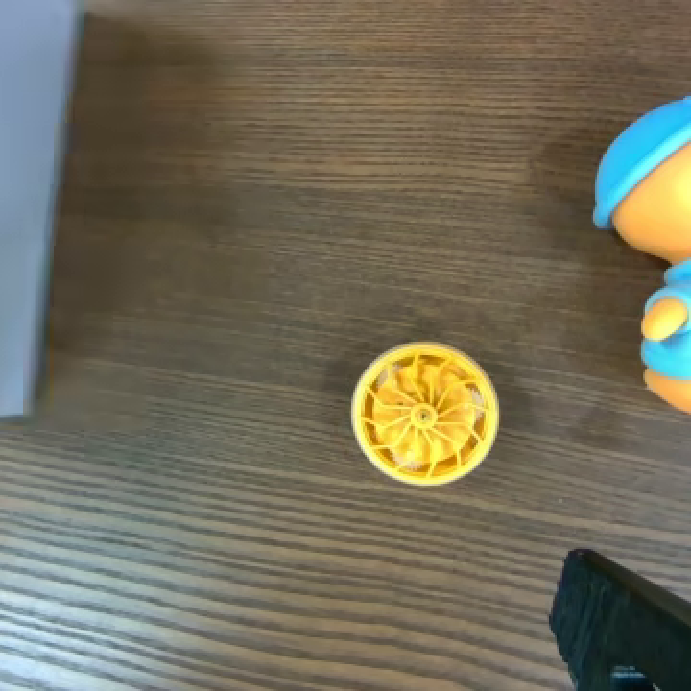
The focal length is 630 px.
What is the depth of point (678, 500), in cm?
22.4
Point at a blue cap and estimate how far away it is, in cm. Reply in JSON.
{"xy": [657, 146], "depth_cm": 19.2}
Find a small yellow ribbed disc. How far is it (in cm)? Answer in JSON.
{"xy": [423, 411], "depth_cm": 22.1}
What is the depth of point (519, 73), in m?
0.243
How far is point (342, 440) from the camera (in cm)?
25.2
